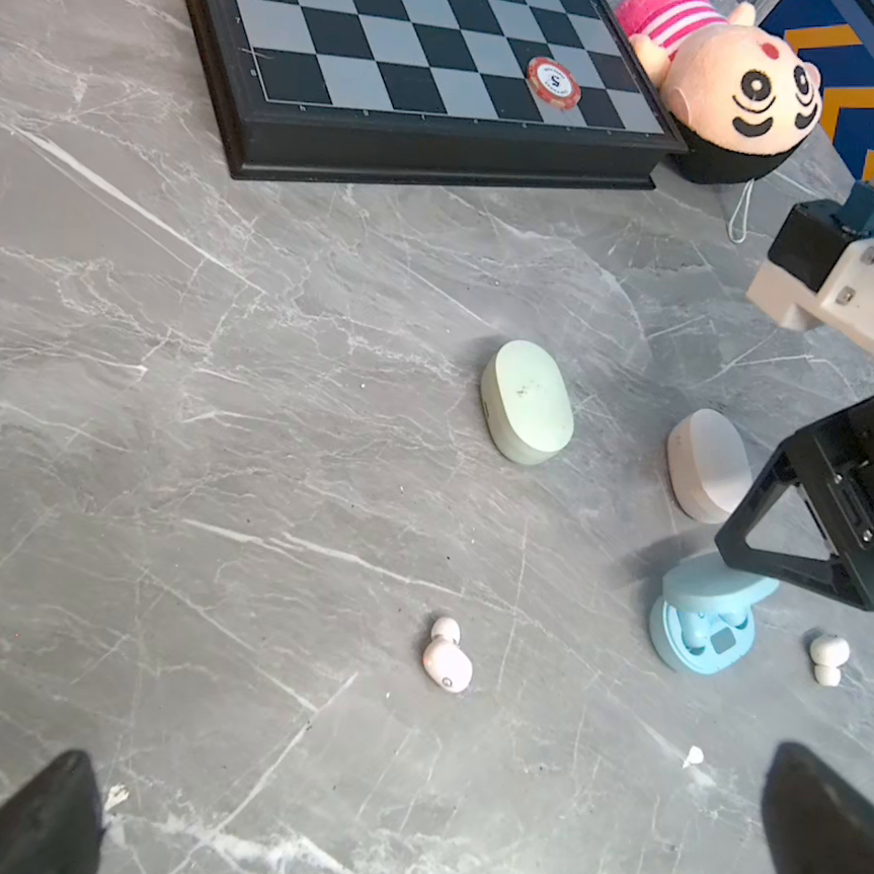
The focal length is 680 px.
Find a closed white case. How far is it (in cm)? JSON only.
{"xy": [705, 466], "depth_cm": 37.1}
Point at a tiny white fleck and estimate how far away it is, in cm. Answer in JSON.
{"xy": [693, 757], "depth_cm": 32.0}
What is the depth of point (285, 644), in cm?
27.0
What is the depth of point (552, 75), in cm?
45.1
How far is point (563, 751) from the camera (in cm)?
29.6
